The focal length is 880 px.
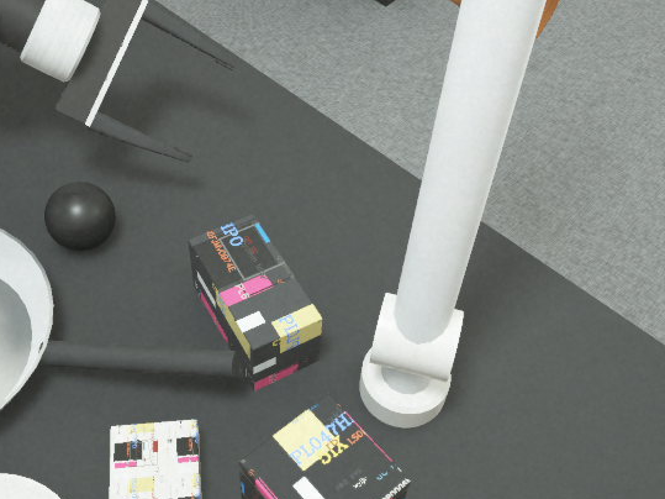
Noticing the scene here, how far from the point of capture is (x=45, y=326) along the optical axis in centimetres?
75.8

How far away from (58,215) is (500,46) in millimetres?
475

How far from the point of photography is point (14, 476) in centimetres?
69.0

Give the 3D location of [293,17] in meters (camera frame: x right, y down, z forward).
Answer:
(-0.107, -0.627, 2.386)

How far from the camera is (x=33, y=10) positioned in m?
0.744

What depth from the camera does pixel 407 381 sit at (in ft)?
2.371

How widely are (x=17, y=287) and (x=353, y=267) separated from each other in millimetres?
320

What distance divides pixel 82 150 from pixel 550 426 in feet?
1.808

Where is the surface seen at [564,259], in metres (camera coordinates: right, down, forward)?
(0.510, 0.023, 1.949)

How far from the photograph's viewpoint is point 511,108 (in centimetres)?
53.0

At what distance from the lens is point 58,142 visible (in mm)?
935

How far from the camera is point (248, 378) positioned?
773mm

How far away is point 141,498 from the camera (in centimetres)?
67.8

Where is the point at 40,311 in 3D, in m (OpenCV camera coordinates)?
(-0.263, 0.056, 0.780)

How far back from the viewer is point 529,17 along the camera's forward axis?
47.9 centimetres
